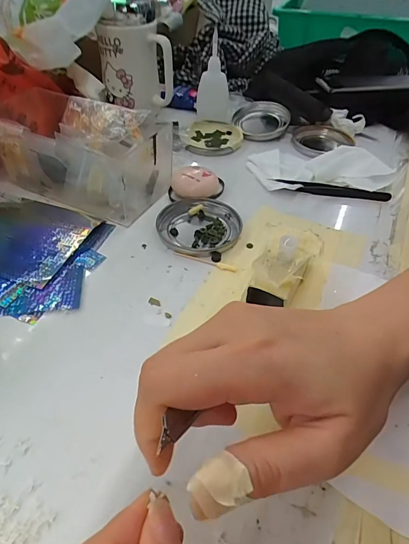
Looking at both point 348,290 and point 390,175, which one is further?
point 390,175

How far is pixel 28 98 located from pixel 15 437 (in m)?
0.350

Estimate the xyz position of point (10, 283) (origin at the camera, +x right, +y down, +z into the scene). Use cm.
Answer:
(-15.4, 0.9, 29.7)

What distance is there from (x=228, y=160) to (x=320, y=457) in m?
0.377

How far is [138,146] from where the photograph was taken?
0.323 metres

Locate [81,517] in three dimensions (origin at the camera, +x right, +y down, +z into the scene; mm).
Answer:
(-63, 126, 192)

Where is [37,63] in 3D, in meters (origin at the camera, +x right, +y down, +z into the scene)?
(-0.183, -0.228, 0.408)

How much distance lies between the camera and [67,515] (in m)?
0.192

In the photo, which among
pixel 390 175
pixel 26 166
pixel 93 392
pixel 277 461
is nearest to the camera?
pixel 277 461

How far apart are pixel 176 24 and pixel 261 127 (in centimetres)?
25.2

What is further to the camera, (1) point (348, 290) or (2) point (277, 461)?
(1) point (348, 290)

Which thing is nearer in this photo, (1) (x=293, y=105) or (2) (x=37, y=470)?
(2) (x=37, y=470)

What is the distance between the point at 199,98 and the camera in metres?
0.514

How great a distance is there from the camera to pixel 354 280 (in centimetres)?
31.7

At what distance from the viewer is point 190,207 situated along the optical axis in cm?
37.8

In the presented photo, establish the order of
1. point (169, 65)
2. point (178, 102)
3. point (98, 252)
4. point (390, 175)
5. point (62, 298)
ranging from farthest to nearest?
point (178, 102) → point (169, 65) → point (390, 175) → point (98, 252) → point (62, 298)

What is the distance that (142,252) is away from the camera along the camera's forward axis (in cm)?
33.3

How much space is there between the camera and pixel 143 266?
1.055 ft

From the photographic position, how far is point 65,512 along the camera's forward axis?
0.631 ft

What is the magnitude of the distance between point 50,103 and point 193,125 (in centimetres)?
17.7

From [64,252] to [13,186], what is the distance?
130 mm

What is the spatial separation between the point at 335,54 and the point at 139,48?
386 mm

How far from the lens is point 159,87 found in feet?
1.698
